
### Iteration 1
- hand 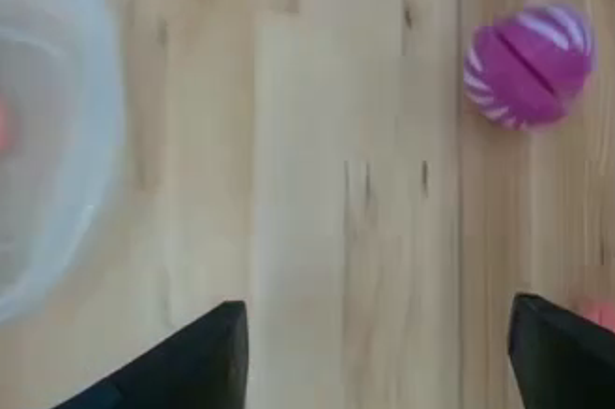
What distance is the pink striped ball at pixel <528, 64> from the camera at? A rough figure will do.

25 centimeters.


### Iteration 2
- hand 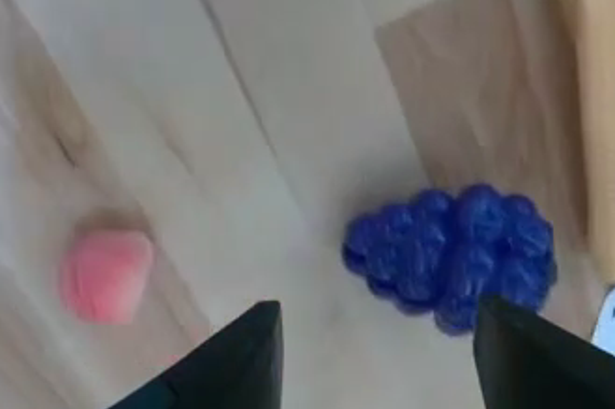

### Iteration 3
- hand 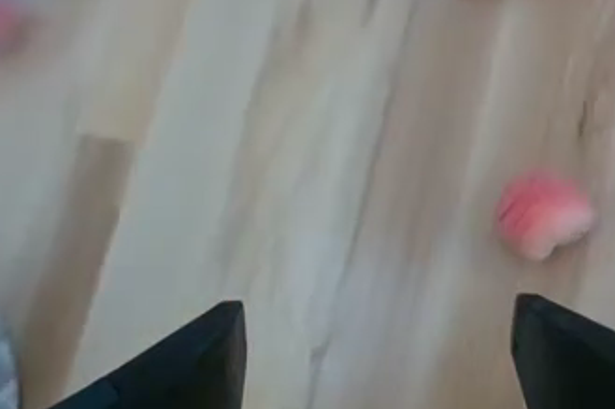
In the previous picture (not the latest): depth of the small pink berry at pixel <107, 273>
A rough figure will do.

17 centimeters.

